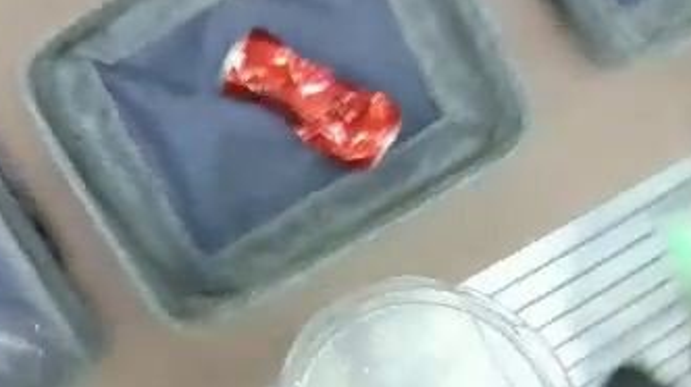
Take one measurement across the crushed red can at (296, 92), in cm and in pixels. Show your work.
True span: about 12.4 cm
Edge pixels: (228, 56), (389, 142)
Span in the image = sqrt((389 - 228)^2 + (142 - 56)^2) = 183 px
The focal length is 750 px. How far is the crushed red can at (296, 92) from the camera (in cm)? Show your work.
Distance from the camera = focal length * true span / span in the image = 750 * 12.4 / 183 = 50.8 cm
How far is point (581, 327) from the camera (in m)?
0.79
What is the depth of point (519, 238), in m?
0.59
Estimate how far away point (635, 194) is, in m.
0.76
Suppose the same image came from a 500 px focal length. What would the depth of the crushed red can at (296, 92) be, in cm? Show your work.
Distance from the camera = focal length * true span / span in the image = 500 * 12.4 / 183 = 33.9 cm
